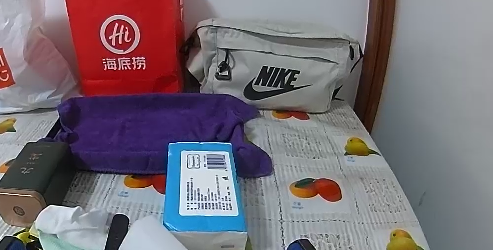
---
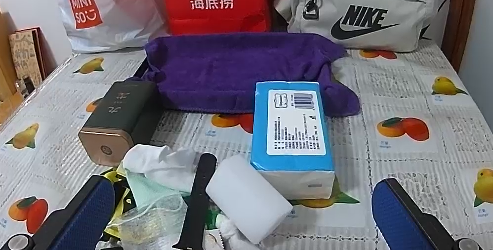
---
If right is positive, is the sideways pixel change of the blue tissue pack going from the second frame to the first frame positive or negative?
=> Negative
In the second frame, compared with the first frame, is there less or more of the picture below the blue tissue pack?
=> More
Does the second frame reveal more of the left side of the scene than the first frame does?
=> Yes
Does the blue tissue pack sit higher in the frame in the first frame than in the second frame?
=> No
